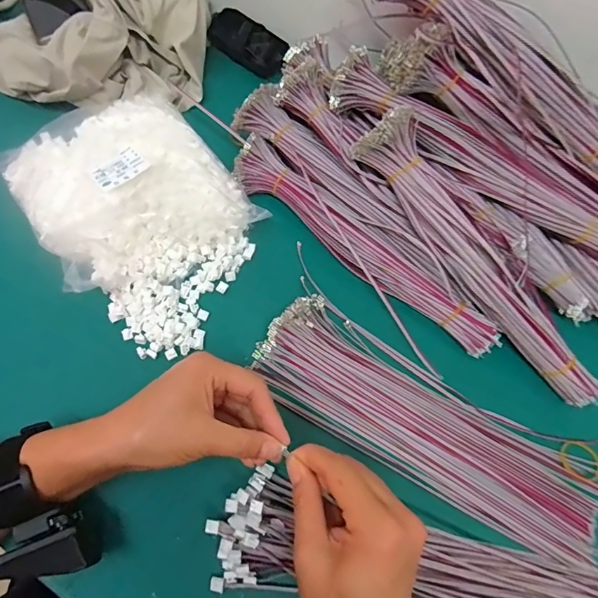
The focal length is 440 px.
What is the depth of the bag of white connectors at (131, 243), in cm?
41.9
